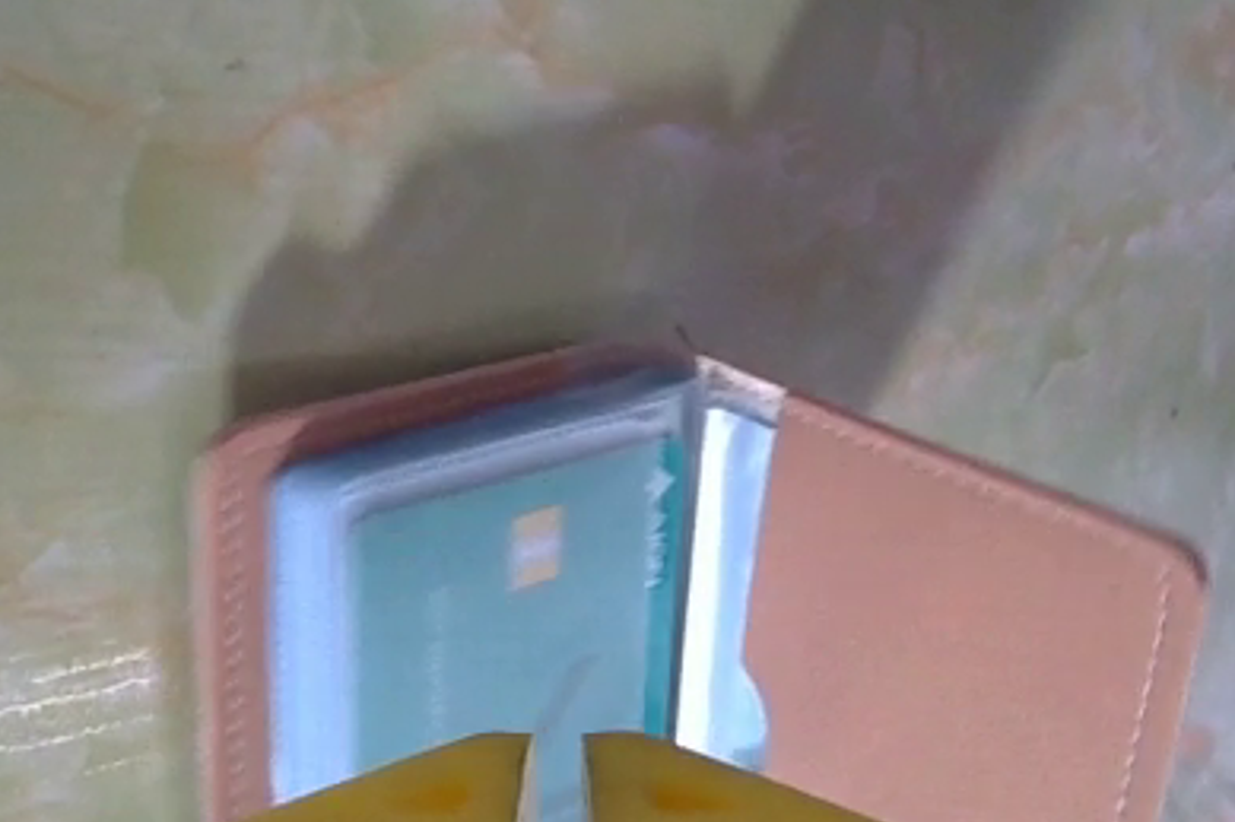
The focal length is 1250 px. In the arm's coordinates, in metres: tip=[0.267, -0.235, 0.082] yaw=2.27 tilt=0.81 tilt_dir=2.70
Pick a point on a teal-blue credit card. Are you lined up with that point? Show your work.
Teal-blue credit card: pixel (474, 579)
Spot straight below the gripper: (151, 489)
Gap right in the image ≈ 0.038 m
Gap up in the image ≈ -0.018 m
Image right, in the arm's axes = (cos(yaw), sin(yaw)) = (cos(2.27), sin(2.27)) = (-0.644, 0.765)
Image up, in the arm's axes = (-sin(yaw), cos(yaw)) = (-0.765, -0.644)
Move = gap right × image right + gap up × image up = 0.038 × (-0.644, 0.765) + (-0.018) × (-0.765, -0.644) = (-0.011, 0.041) m
Target = tip + move = (0.267, -0.235) + (-0.011, 0.041) = (0.256, -0.194) m
Length of the move = √((-0.011)² + 0.041²) = 0.042 m
Lined up (within 0.02 m)? 0.042 ≥ 0.02, so no
